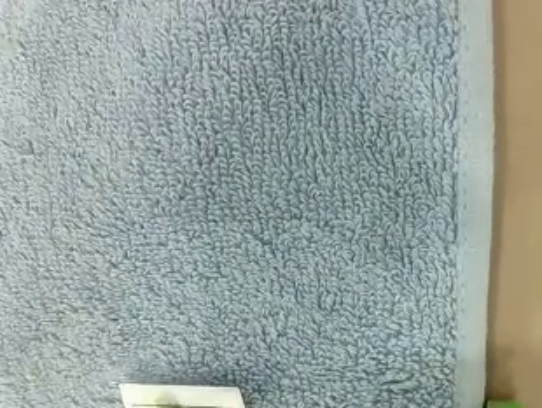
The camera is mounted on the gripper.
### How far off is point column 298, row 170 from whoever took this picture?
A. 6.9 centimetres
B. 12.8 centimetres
B

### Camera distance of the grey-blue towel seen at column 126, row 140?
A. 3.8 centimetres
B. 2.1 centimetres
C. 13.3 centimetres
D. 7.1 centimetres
C

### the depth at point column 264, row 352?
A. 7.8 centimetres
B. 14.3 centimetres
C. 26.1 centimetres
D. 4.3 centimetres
B

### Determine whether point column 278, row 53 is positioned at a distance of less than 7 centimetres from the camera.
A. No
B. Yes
A

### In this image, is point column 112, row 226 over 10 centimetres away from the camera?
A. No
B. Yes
B

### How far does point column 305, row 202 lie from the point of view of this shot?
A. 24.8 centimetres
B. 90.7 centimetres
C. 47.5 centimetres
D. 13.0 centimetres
D

